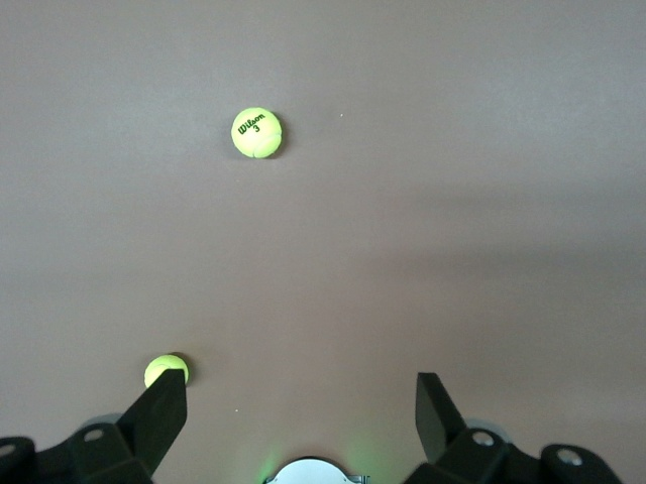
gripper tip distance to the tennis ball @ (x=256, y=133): 42.4 cm
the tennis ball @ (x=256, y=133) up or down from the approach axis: up
